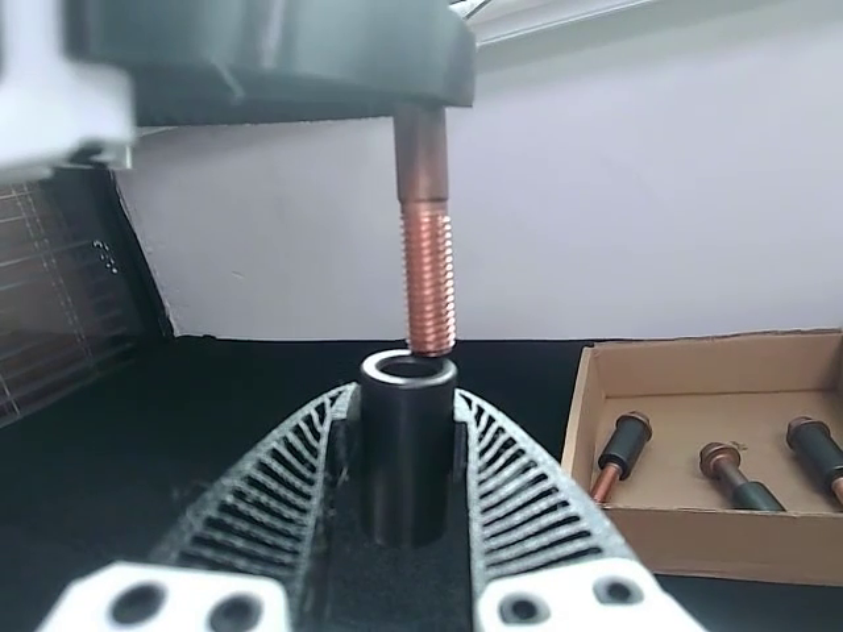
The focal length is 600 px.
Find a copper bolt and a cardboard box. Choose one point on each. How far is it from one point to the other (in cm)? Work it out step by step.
Copper bolt: pixel (419, 125), depth: about 12.1 cm
Cardboard box: pixel (733, 389), depth: about 37.3 cm
Difference in the image plane: about 21.4 cm
Depth difference = 37.3 - 12.1 = 25.2 cm
Straight-line distance = sqrt(difference in the image plane^2 + depth difference^2) = sqrt(21.4^2 + 25.2^2) = 33.1 cm
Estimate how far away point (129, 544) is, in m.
0.382
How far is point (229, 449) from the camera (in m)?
0.467
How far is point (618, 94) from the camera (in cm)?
41.0
